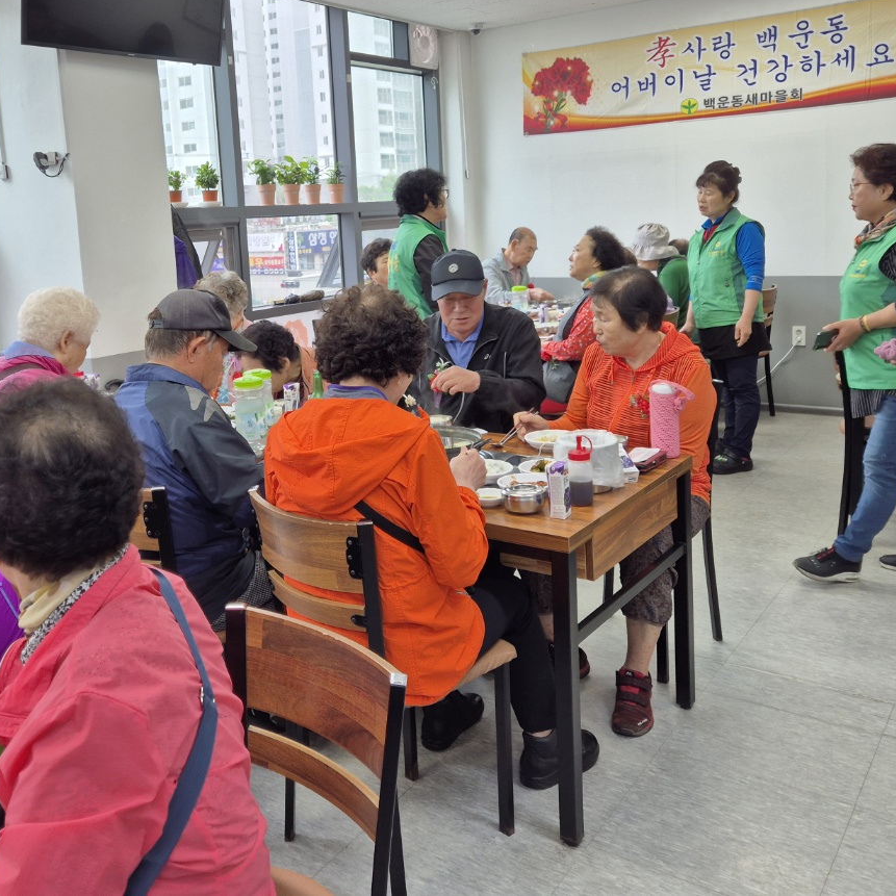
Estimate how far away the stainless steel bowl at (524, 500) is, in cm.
210.2
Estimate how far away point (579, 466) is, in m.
2.124
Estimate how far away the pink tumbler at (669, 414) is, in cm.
241.4
